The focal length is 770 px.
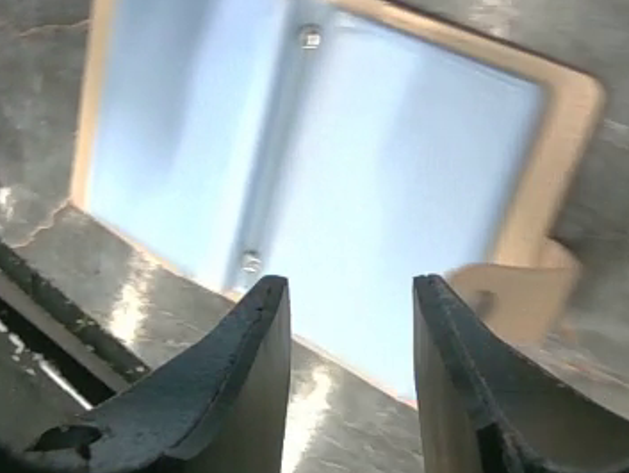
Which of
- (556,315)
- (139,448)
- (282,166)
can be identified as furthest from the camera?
(282,166)

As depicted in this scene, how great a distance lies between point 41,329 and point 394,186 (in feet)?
0.602

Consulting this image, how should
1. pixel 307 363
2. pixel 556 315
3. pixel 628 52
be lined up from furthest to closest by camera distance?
1. pixel 307 363
2. pixel 556 315
3. pixel 628 52

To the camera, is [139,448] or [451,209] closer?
[139,448]

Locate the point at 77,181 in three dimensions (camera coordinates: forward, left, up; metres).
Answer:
(0.274, 0.083, 0.020)

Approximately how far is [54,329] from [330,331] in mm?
139

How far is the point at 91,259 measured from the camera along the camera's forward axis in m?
0.286

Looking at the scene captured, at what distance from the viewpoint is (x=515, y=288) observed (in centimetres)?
19.3

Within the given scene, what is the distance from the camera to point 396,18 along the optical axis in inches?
7.66

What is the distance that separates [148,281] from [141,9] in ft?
0.303

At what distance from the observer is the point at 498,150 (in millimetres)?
187

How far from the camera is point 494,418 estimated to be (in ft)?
0.260

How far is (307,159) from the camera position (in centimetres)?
21.7

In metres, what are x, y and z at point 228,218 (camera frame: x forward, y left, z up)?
(0.238, 0.026, 0.006)

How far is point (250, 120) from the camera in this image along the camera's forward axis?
223mm

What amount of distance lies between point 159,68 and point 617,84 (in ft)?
0.441

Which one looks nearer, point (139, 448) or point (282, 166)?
point (139, 448)

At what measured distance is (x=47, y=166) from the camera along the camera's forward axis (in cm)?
28.5

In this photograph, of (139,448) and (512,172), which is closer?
(139,448)

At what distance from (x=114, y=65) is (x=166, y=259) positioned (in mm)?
65

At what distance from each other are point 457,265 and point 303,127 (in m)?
0.057

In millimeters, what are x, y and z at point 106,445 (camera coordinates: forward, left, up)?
(72, 19, -19)

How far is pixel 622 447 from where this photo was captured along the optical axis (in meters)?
0.068
